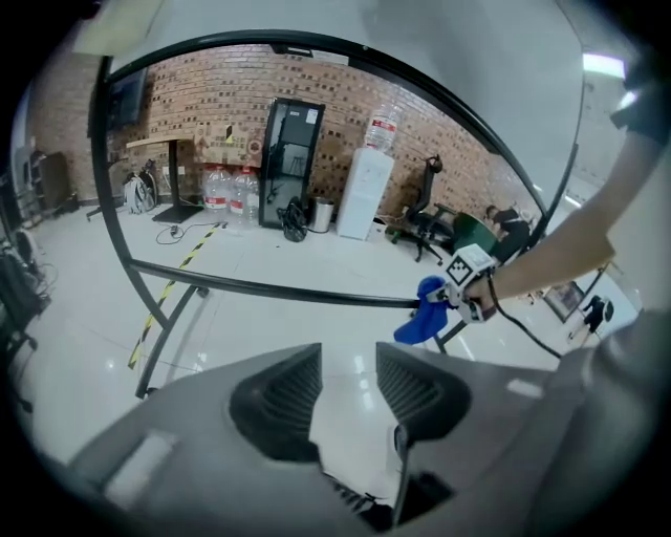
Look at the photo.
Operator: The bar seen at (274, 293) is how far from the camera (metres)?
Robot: 0.319 m
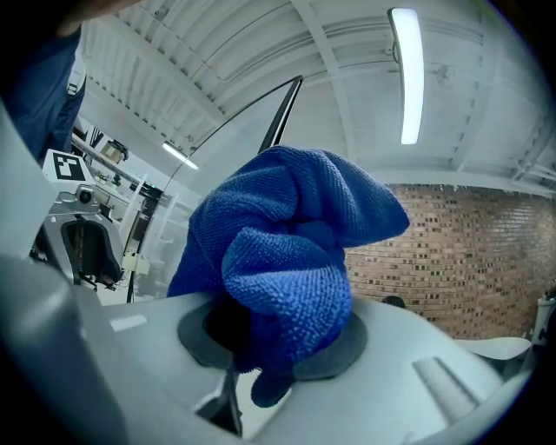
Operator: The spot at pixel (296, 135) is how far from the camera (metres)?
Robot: 1.600 m
